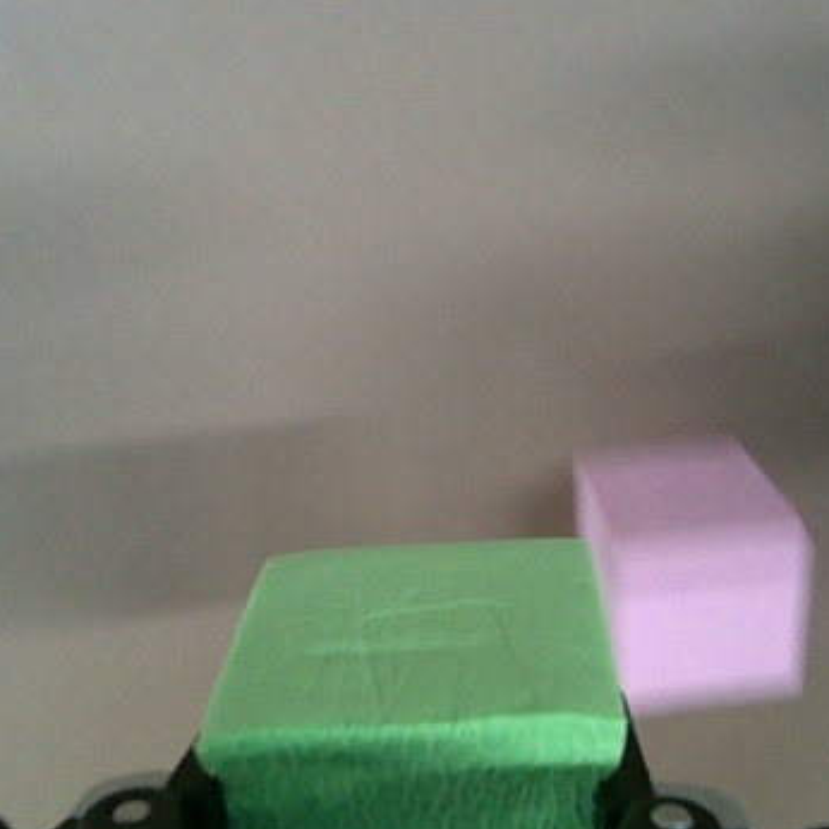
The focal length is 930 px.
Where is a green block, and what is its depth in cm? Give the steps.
Position in the image: (415, 731)
Endpoints: (200, 755), (619, 755)
Size in pixels = 619 - 200 = 419 px
Actual size ~ 5.7 cm
Distance from the camera = focal length * actual size / size in pixels = 930 * 5.7 / 419 = 12.7 cm
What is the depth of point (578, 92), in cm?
28.1
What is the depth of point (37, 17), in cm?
25.9
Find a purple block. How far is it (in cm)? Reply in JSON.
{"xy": [703, 552], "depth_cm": 27.3}
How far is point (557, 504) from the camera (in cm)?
33.6
